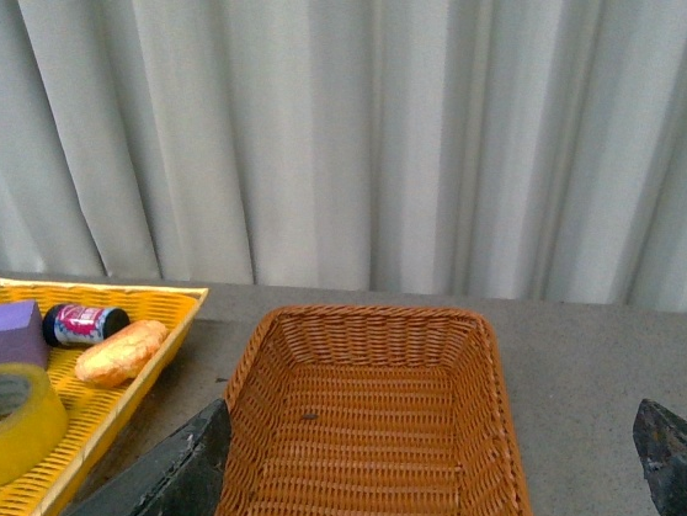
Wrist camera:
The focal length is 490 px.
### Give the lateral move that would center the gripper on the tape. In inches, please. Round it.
left 12 inches

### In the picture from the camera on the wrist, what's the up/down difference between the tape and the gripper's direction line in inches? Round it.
down 9 inches

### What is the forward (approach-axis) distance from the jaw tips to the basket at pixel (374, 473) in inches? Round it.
about 8 inches

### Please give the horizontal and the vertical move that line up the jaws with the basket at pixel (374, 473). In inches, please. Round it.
left 1 inch, down 10 inches

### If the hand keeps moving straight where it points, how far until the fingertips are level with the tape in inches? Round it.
about 9 inches

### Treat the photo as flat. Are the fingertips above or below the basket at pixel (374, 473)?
above

